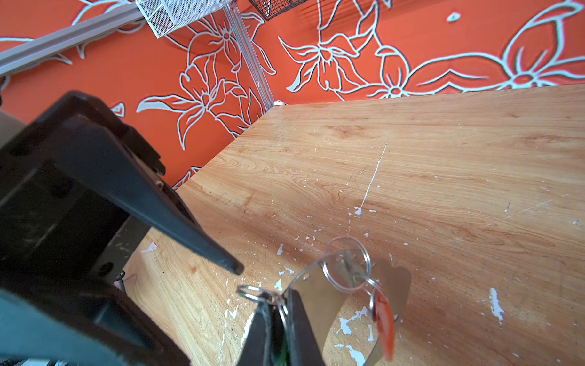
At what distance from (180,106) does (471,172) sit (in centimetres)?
77.1

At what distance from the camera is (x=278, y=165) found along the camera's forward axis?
55.4 cm

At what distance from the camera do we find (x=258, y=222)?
42.4cm

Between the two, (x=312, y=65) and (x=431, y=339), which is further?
(x=312, y=65)

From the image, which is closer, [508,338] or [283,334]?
[283,334]

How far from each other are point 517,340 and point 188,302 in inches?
15.63

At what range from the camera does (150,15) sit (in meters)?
0.565

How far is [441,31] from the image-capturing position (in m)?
0.470

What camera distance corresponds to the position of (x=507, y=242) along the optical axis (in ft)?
0.832

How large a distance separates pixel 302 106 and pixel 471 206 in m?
0.603

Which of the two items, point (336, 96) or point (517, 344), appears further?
point (336, 96)

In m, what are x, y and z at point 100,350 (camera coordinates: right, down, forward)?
(-0.059, 0.048, 0.064)

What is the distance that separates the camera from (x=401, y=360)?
0.213m

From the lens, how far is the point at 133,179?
0.082 m

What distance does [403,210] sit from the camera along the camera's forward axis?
1.078 feet

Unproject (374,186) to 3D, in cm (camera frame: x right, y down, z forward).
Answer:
(14.2, 0.5, 38.4)

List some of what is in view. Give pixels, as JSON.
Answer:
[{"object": "orange-red key tag", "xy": [383, 325]}, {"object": "key ring", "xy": [312, 299]}]

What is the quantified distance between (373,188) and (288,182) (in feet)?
0.599
